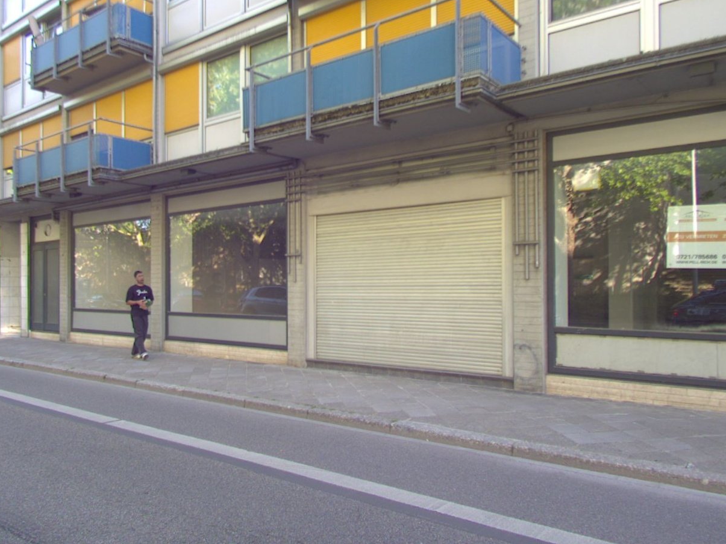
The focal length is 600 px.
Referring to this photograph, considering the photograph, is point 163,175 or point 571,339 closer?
point 571,339

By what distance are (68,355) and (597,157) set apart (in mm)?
10633

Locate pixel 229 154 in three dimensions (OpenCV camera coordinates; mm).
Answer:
(-2266, -1960, 10066)

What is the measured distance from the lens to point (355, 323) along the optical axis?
390 inches

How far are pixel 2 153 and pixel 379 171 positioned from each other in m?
13.8

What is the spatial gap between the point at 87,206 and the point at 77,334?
10.7 ft

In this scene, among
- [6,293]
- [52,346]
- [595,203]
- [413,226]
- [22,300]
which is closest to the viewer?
[413,226]

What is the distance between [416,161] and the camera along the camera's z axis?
9314mm

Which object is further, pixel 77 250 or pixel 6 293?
pixel 6 293

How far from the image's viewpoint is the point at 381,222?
9.66m

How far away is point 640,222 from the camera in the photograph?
12.9m

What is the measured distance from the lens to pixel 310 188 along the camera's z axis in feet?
34.2

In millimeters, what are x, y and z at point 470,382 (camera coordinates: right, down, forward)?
(1490, 1518, 8769)

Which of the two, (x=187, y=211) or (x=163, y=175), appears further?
(x=187, y=211)

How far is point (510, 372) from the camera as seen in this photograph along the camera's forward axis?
849 cm

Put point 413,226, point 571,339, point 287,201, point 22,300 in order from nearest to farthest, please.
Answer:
point 571,339
point 413,226
point 287,201
point 22,300

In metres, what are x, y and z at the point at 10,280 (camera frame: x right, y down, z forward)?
(-10.89, 0.23, 17.31)

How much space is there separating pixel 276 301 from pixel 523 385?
14.4m

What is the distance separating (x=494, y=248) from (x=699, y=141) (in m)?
2.58

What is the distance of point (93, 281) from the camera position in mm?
15391

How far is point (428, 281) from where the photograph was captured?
922 centimetres

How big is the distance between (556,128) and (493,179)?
3.27 ft

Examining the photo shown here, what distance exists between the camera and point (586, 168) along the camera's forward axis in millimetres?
8354
